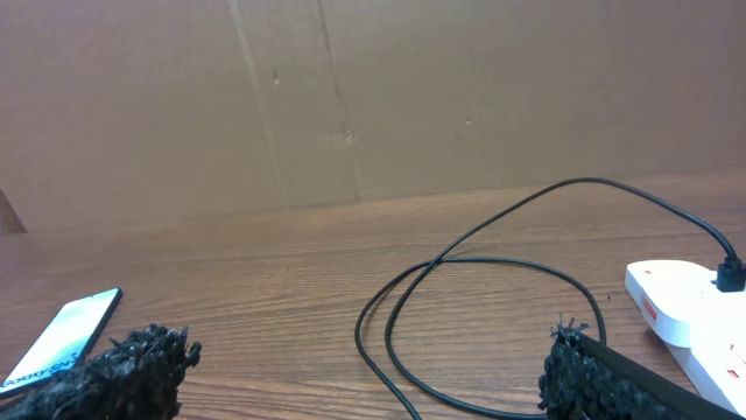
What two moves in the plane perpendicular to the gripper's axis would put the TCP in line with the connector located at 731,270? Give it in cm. Right by 24.0cm, down by 7.0cm.
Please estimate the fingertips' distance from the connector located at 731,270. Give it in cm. ~28.6cm.
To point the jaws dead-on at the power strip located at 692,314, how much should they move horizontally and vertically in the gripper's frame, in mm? Right by 220mm, down by 101mm.
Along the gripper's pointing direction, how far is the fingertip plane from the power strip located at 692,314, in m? ~0.133m.
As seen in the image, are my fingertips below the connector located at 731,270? Yes.
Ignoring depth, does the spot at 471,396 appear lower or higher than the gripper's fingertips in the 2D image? Lower.
